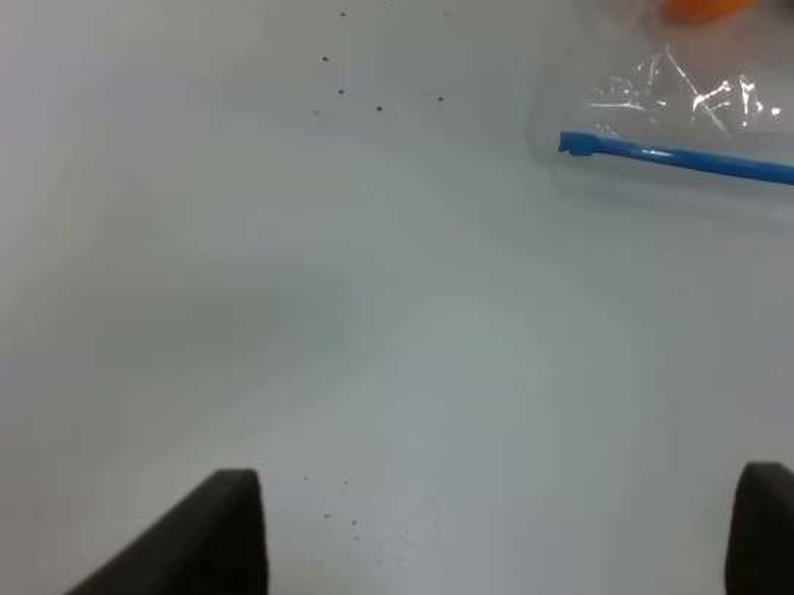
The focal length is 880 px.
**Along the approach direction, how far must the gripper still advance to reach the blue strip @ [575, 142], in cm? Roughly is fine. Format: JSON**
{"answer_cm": 37}

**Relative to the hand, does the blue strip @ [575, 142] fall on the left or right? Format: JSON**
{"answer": "right"}

